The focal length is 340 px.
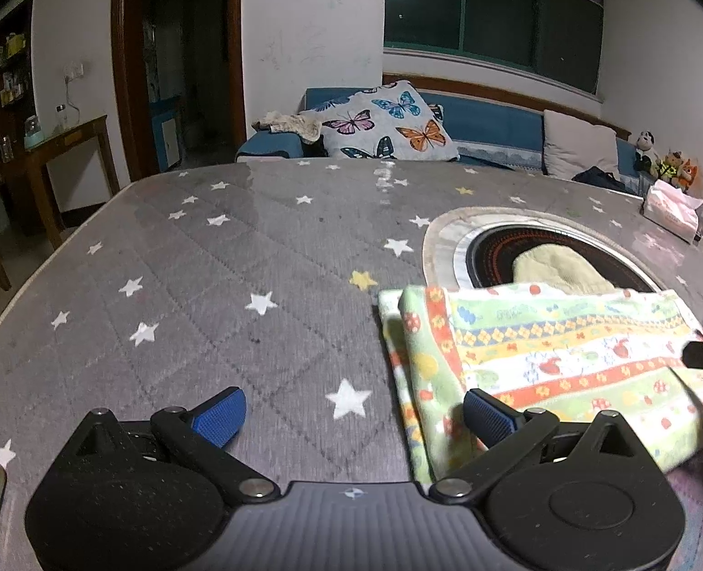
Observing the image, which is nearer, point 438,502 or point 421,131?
point 438,502

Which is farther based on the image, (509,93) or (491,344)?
(509,93)

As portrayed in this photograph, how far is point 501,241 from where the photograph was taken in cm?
32.9

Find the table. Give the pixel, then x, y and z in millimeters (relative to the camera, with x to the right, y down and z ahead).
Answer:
(217,271), at (-111, -13, 266)

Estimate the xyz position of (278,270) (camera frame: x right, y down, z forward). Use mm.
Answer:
(-58, -12, 267)

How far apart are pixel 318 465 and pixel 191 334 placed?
0.125 metres

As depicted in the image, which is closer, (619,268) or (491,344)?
(491,344)

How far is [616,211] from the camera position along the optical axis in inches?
17.64

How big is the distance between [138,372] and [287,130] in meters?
1.325

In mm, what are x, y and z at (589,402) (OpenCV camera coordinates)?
(128, 60, 140)

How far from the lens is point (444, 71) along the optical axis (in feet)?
6.660

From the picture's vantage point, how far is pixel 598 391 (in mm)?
146

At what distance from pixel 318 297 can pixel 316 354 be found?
0.054 metres

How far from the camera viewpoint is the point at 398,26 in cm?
198.5

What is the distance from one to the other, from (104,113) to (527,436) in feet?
8.368

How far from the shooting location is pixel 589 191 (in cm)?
51.6

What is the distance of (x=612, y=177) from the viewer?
1483 millimetres

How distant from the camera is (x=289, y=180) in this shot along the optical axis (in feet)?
1.454
